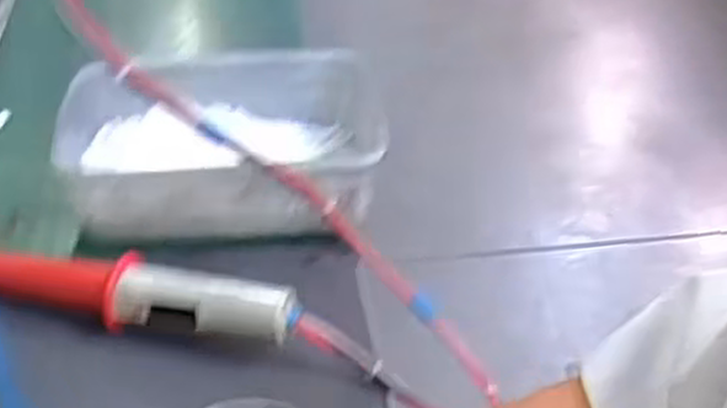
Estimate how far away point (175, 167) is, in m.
0.654
